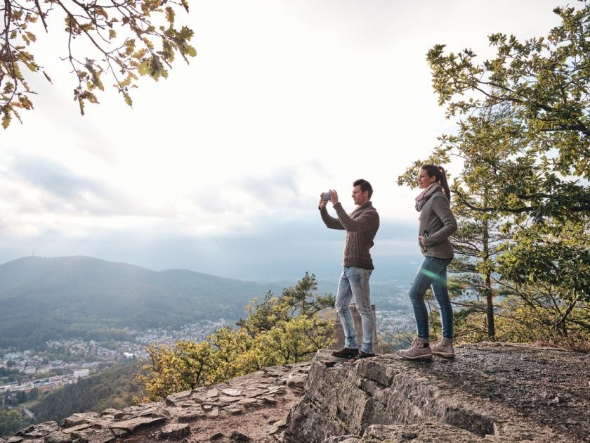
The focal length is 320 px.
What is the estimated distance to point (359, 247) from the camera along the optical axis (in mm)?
4527

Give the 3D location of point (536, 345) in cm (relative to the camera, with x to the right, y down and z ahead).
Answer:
(447, 229, 585)

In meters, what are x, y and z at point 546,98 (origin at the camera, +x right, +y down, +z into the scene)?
(4.51, -2.21, 5.66)

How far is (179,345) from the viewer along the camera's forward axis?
33.0 feet

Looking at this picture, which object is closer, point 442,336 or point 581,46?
point 442,336

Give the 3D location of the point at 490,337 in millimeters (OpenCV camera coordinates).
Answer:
(8579, 5068, 13875)

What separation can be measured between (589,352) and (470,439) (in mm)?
4666

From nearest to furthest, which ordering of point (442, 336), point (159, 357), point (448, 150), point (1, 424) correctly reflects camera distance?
point (442, 336)
point (448, 150)
point (159, 357)
point (1, 424)

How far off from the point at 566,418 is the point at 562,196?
432cm

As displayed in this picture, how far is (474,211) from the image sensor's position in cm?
748

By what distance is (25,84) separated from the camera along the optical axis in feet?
10.3

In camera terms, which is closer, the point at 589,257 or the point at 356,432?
the point at 356,432

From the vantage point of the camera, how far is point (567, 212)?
18.8 ft

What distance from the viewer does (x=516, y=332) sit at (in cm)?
1352

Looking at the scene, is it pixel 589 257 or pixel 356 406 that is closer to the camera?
pixel 356 406

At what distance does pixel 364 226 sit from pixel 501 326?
1620 centimetres

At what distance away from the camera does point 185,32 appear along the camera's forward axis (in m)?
2.59

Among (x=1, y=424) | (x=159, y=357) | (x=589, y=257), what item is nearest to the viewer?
(x=589, y=257)

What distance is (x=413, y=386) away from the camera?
3375 millimetres

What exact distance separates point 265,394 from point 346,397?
3751 mm

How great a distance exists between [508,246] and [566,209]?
126cm

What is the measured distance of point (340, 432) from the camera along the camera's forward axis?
3848 millimetres

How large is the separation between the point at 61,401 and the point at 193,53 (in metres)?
90.9
